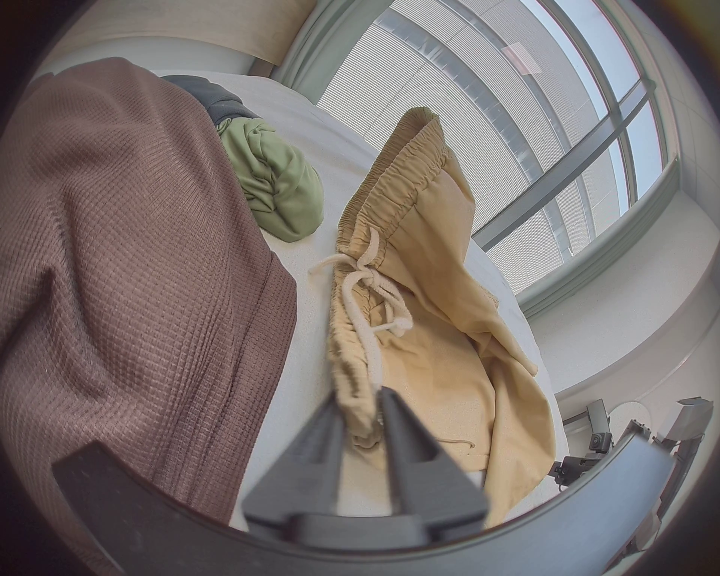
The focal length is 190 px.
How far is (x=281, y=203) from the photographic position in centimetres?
13.4

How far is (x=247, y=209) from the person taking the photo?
11.1 cm

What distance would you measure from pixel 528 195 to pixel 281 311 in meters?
1.624

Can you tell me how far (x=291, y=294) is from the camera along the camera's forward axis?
11.7cm

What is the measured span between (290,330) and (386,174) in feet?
0.380

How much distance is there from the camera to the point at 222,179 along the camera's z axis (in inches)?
4.01

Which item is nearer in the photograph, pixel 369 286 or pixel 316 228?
pixel 369 286

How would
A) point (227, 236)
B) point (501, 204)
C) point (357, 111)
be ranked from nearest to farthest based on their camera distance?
1. point (227, 236)
2. point (357, 111)
3. point (501, 204)

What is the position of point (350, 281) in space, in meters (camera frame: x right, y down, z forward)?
(-0.006, -0.004, 0.128)

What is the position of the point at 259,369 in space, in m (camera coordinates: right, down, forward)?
(-0.046, 0.038, 0.080)

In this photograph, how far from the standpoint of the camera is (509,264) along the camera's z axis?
1308mm

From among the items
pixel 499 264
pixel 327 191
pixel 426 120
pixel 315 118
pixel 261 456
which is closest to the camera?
pixel 261 456

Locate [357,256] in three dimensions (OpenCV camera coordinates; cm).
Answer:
(-0.1, -2.2, 13.6)

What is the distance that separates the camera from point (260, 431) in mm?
71

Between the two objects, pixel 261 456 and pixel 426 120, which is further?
pixel 426 120

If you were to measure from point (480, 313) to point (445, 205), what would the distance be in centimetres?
8.8

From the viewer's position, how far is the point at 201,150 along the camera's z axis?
0.282 ft

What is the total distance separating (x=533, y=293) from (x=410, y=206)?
1926 mm

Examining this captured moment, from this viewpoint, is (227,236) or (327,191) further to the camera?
(327,191)

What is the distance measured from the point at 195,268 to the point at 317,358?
0.079 m

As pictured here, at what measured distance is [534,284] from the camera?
1359 millimetres

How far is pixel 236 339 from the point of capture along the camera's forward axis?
7.8 centimetres

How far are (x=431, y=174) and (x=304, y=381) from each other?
14.9 centimetres
